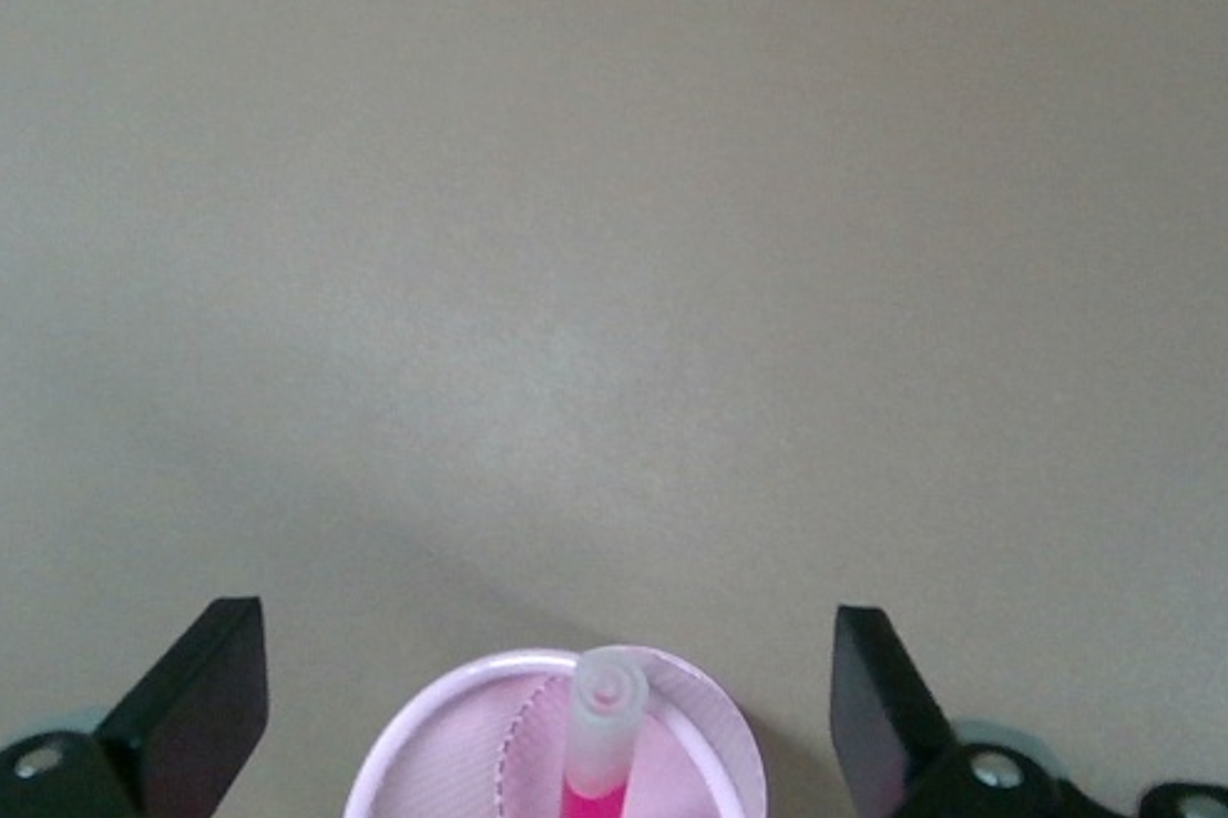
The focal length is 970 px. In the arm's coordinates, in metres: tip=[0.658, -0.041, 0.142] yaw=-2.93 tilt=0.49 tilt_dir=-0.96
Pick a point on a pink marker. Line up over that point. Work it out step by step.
Pink marker: at (607, 687)
Spot straight below the gripper: (583, 663)
Gap right in the image ≈ 0.004 m
Gap up in the image ≈ -0.005 m
Image right, in the arm's axes = (cos(yaw), sin(yaw)) = (cos(-2.93), sin(-2.93)) = (-0.978, -0.210)
Image up, in the arm's axes = (-sin(yaw), cos(yaw)) = (0.210, -0.978)
Move = gap right * image right + gap up * image up = 0.004 * (-0.978, -0.210) + (-0.005) * (0.210, -0.978) = (-0.005, 0.004) m
Goal = tip + move = (0.658, -0.041) + (-0.005, 0.004) = (0.653, -0.037) m
Distance to move = sqrt((-0.005)^2 + 0.004^2) = 0.006 m
Lined up already (within 0.02 m)? 0.006 < 0.02, so yes
